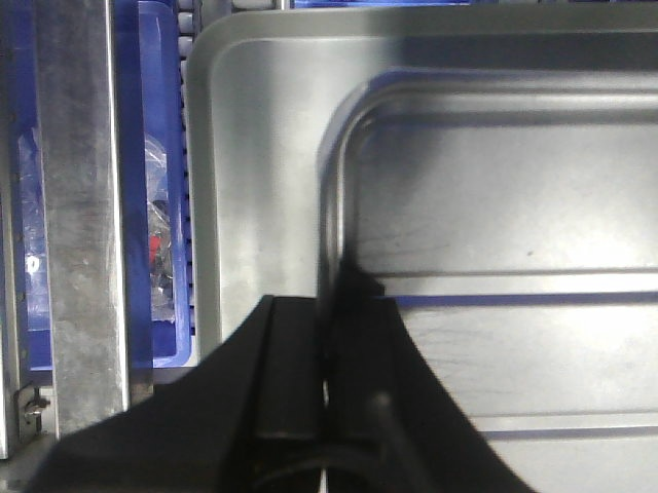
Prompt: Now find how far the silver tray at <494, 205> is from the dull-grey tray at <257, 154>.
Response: Best guess: 0.174 meters.

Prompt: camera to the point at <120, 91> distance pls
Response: It's 0.232 meters away.

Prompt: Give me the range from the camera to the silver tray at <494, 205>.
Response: Depth: 0.119 meters.

